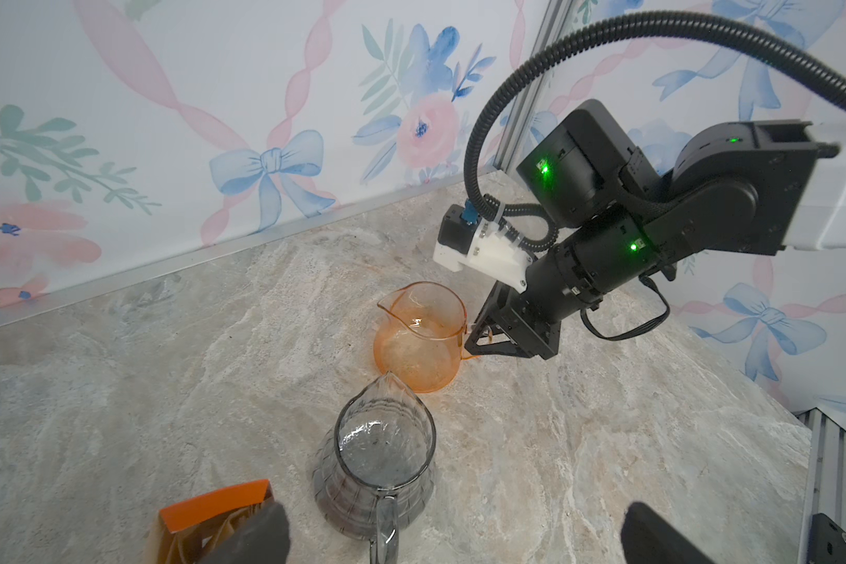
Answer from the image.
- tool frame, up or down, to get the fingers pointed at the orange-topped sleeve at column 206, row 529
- Down.
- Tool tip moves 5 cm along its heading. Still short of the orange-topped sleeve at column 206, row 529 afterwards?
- Yes.
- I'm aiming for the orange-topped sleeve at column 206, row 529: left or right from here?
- Left.
